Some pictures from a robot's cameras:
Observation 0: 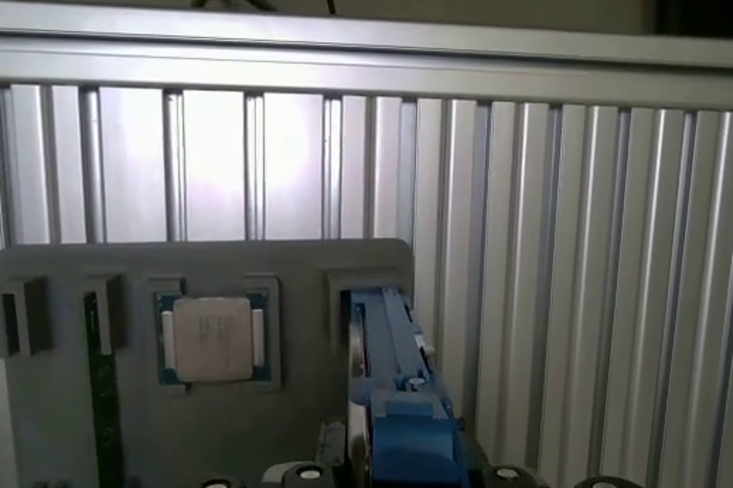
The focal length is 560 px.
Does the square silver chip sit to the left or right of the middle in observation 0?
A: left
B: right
A
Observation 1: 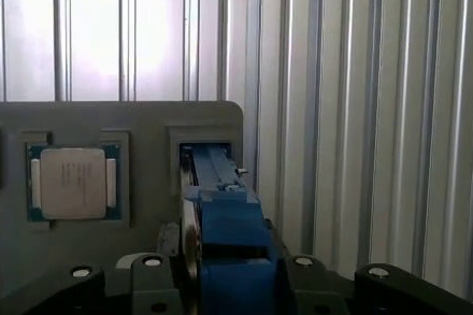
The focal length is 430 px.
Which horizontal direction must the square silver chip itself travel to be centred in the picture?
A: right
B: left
A
